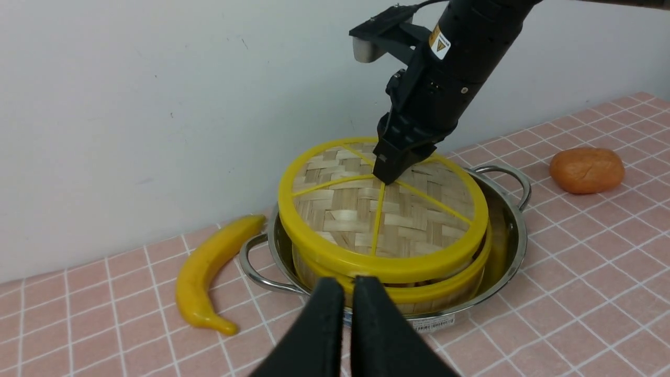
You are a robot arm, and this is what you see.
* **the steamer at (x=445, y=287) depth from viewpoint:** 41.9 centimetres
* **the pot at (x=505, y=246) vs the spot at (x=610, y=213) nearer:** the pot at (x=505, y=246)
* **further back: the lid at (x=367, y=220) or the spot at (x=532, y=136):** the spot at (x=532, y=136)
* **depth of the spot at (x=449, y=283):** 42.2 centimetres
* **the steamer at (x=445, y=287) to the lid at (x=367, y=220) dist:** 9.5 centimetres
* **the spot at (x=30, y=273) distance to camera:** 57.9 centimetres
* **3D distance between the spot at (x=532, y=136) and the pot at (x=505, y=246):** 32.8 centimetres
